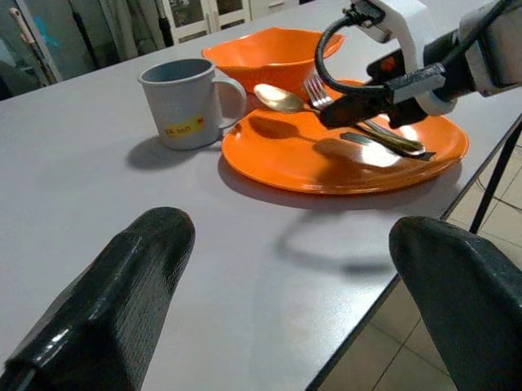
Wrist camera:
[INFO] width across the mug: 0.10 m
